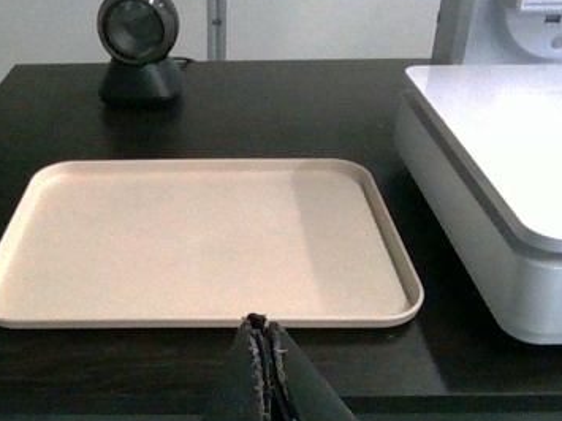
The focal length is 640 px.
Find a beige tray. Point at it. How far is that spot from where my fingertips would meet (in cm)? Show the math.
Where the fingertips would meet: at (257, 341), depth ≈ 10.0 cm
Beige tray: at (189, 241), depth ≈ 50.0 cm
Ahead = object depth − fingertip depth = 50.0 − 10.0 = 40.0 cm
Right of the fingertips ≈ -1.9 cm
Down from the fingertips ≈ 1.1 cm
Distance = √(ahead² + right² + down²) = √(40.0² + (-1.9)² + 1.1²) = 40.1 cm
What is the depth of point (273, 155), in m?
0.626
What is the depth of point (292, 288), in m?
0.445
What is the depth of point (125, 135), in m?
0.676
